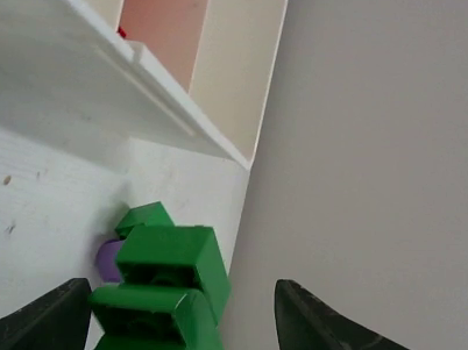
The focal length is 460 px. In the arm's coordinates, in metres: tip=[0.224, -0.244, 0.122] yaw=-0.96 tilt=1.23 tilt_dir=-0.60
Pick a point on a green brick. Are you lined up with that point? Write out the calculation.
Green brick: pixel (169, 257)
Spot straight below the gripper: (186, 287)
Error right in the picture ≈ 0.001 m
Error up in the picture ≈ 0.010 m
Picture right, in the arm's axes = (cos(yaw), sin(yaw)) = (cos(-0.96), sin(-0.96)) = (0.574, -0.819)
Picture up, in the arm's axes = (-sin(yaw), cos(yaw)) = (0.819, 0.574)
Move = error right * picture right + error up * picture up = 0.001 * (0.574, -0.819) + 0.010 * (0.819, 0.574) = (0.009, 0.005) m
Goal = tip + move = (0.224, -0.244) + (0.009, 0.005) = (0.233, -0.239) m
Distance to move = sqrt(0.009^2 + 0.005^2) = 0.010 m
Lined up (within 0.02 m)? 0.010 < 0.02, so yes
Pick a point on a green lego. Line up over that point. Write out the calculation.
Green lego: pixel (150, 214)
Spot straight below the gripper: (186, 287)
Error right in the picture ≈ 0.160 m (as if seen from straight overhead; perspective puts the point's pixel left of the landing spot)
Error up in the picture ≈ -0.074 m (as if seen from straight overhead; perspective puts the point's pixel above the landing spot)
Picture right, in the arm's axes = (cos(yaw), sin(yaw)) = (cos(-0.96), sin(-0.96)) = (0.574, -0.819)
Picture up, in the arm's axes = (-sin(yaw), cos(yaw)) = (0.819, 0.574)
Move = error right * picture right + error up * picture up = 0.160 * (0.574, -0.819) + (-0.074) * (0.819, 0.574) = (0.031, -0.174) m
Goal = tip + move = (0.224, -0.244) + (0.031, -0.174) = (0.255, -0.418) m
Distance to move = sqrt(0.031^2 + (-0.174)^2) = 0.177 m
Already lined up (within 0.02 m)? 0.177 >= 0.02, so no
